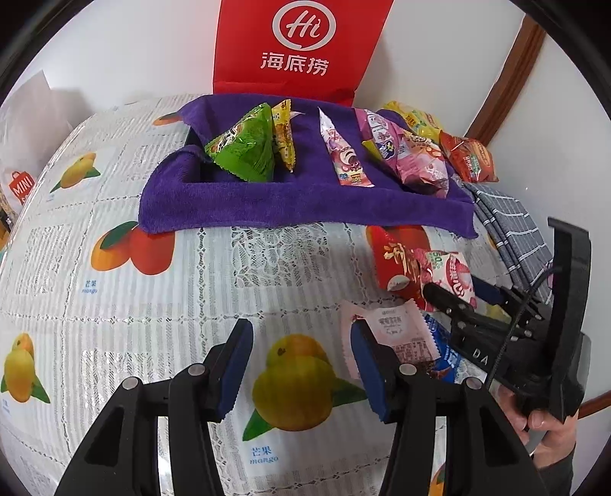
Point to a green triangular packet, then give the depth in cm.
(244, 151), 15.2 centimetres

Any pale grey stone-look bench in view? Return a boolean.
False

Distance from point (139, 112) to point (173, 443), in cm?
44.6 centimetres.

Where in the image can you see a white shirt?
No white shirt in this image.

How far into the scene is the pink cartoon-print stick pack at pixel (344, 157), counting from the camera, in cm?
22.9 centimetres.

